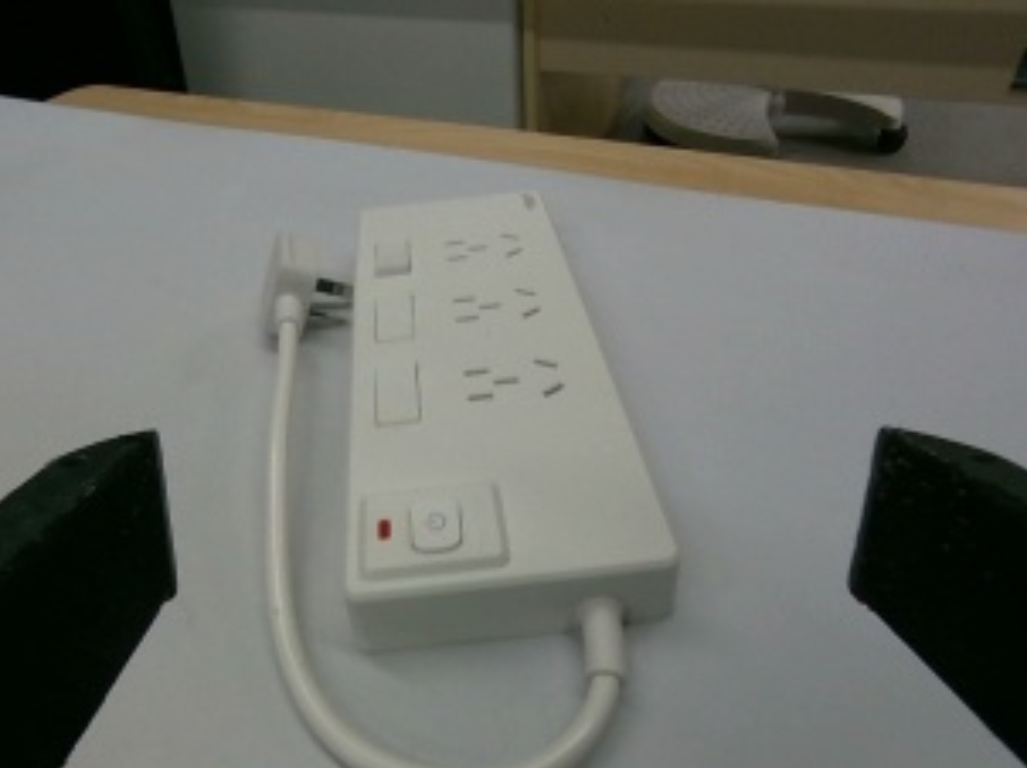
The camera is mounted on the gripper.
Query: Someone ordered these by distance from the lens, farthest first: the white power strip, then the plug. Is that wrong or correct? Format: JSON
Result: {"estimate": "wrong"}
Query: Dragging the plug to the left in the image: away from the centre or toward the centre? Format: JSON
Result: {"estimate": "away from the centre"}
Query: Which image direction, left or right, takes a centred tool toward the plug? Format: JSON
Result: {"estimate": "left"}
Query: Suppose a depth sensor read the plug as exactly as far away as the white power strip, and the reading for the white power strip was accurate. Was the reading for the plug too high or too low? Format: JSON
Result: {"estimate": "too low"}
